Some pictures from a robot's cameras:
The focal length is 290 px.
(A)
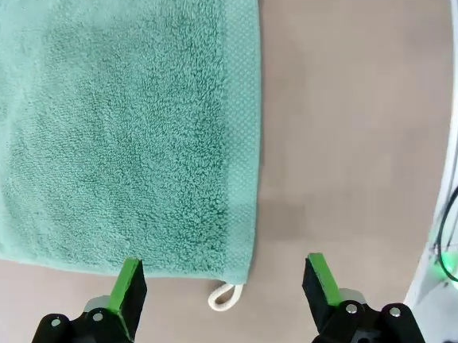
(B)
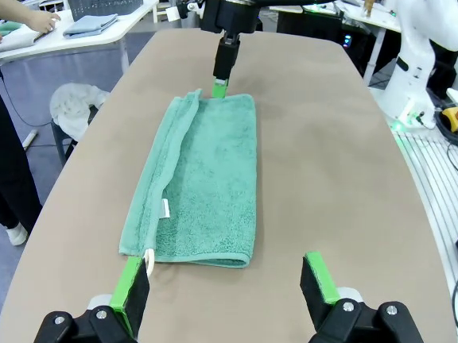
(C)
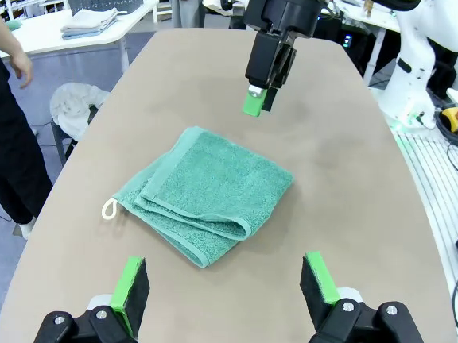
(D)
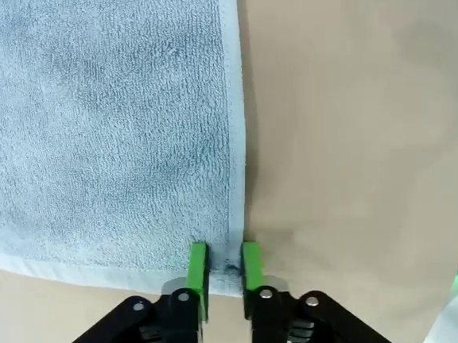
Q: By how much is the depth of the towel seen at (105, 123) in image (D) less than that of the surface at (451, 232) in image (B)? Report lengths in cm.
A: 39.1
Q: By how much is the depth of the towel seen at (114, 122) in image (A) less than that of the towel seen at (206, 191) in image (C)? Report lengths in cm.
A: 23.1
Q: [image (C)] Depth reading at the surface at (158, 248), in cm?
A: 34.0
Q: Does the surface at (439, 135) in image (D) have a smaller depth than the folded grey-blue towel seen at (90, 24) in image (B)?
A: yes
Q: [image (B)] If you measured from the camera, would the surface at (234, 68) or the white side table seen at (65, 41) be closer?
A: surface at (234, 68)
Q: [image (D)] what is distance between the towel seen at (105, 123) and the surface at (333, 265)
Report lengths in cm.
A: 14.8
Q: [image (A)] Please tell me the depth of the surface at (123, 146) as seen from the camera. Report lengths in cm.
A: 15.9
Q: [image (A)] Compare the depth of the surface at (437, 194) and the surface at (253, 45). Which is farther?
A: surface at (437, 194)
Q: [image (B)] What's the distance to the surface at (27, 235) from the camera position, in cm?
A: 126.6
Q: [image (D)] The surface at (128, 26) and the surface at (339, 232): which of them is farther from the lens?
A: surface at (339, 232)
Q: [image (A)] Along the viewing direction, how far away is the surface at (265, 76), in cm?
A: 14.5
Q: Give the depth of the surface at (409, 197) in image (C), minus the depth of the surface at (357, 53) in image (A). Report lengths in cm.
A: 27.4
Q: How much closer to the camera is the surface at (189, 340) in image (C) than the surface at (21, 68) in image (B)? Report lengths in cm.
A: 239.8
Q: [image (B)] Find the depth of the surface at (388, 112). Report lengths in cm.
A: 79.2
